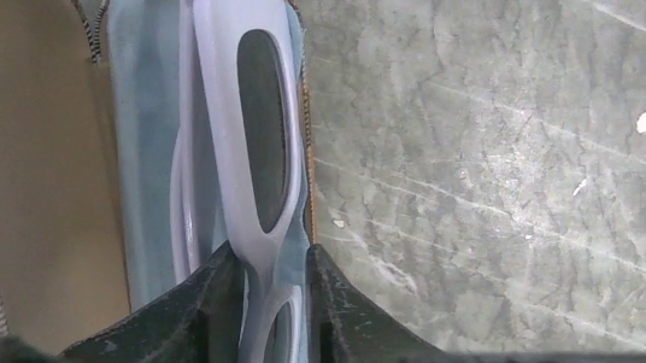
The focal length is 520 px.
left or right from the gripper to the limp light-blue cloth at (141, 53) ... Left.
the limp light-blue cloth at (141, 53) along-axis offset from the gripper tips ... 3 cm.
